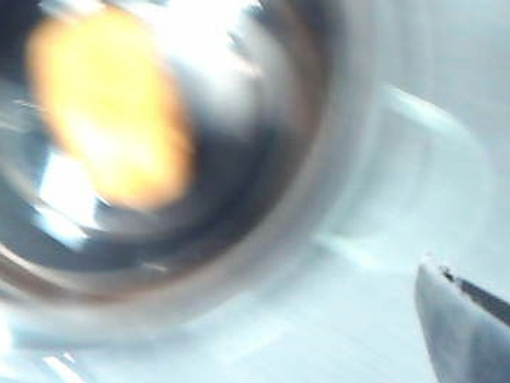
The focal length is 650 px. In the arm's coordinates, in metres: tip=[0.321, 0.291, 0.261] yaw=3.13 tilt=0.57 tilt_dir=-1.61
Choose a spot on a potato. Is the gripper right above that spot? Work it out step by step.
Potato: pixel (113, 106)
Going straight down, the gripper lands at: (192, 277)
Gap right in the picture: about -0.035 m
Gap up in the picture: about 0.070 m
Picture right, in the arm's axes = (cos(yaw), sin(yaw)) = (cos(3.13), sin(3.13)) = (-1.000, 0.012)
Picture up, in the arm's axes = (-sin(yaw), cos(yaw)) = (-0.012, -1.000)
Move = gap right * picture right + gap up * picture up = -0.035 * (-1.000, 0.012) + 0.070 * (-0.012, -1.000) = (0.034, -0.070) m
Target = tip + move = (0.321, 0.291) + (0.034, -0.070) = (0.355, 0.221) m
Length of the move = sqrt(0.034^2 + (-0.070)^2) = 0.078 m
Lined up (within 0.02 m)? 0.078 >= 0.02, so no
